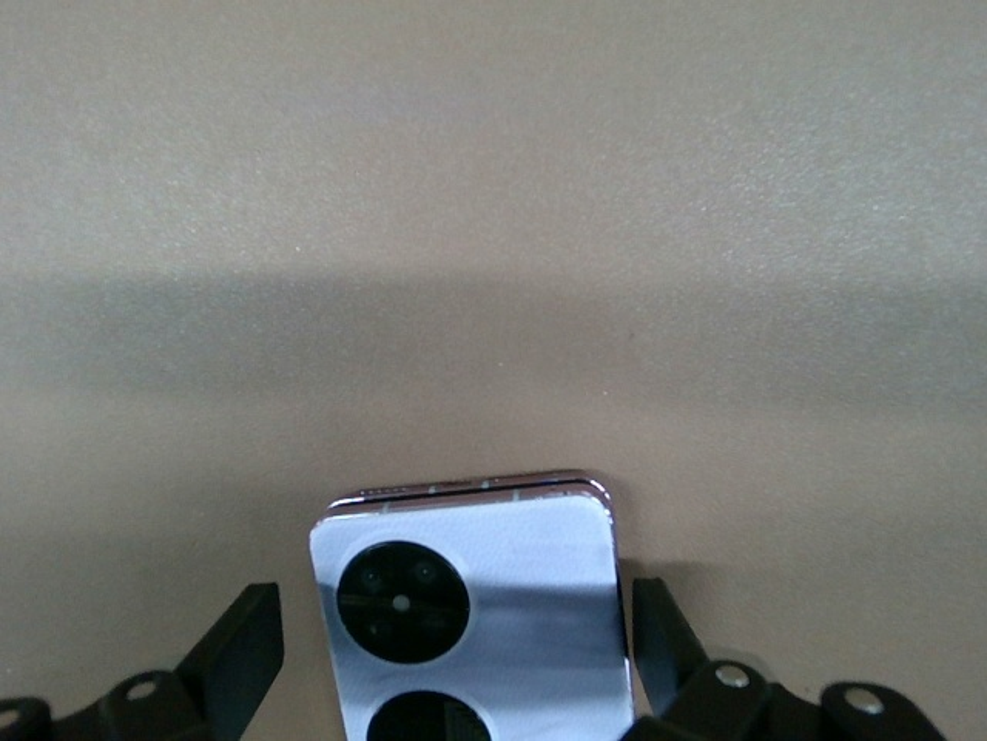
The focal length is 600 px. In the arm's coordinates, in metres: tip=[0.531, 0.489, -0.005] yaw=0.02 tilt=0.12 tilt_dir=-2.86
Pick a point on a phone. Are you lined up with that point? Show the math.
Phone: pixel (471, 604)
Where the gripper would land: (458, 590)
Offset right in the image ≈ 0.007 m
Offset up in the image ≈ 0.009 m (measured in the arm's xy plane; from this camera angle, the point appears below the landing spot)
Image right, in the arm's axes = (cos(yaw), sin(yaw)) = (cos(0.02), sin(0.02)) = (1.000, 0.020)
Image up, in the arm's axes = (-sin(yaw), cos(yaw)) = (-0.020, 1.000)
Move = offset right · image right + offset up · image up = 0.007 · (1.000, 0.020) + 0.009 · (-0.020, 1.000) = (0.007, 0.009) m
New position = tip + move = (0.531, 0.489) + (0.007, 0.009) = (0.538, 0.498) m
Length of the move = √(0.007² + 0.009²) = 0.011 m
Lined up (within 0.02 m)? 0.011 < 0.02, so yes
